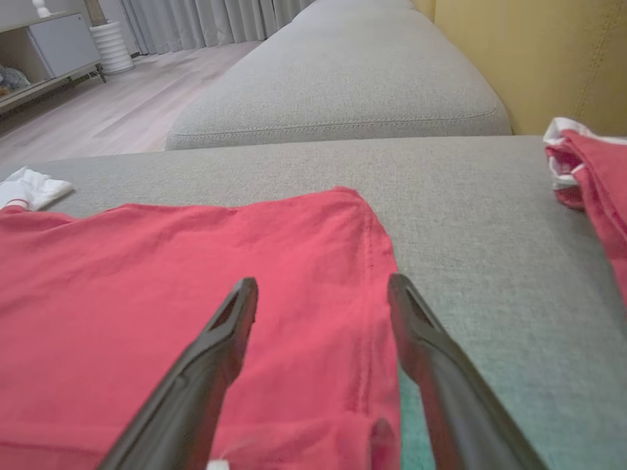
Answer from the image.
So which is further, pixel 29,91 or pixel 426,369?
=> pixel 29,91
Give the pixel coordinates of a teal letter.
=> not in frame
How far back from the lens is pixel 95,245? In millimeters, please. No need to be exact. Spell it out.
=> two hundred six millimetres
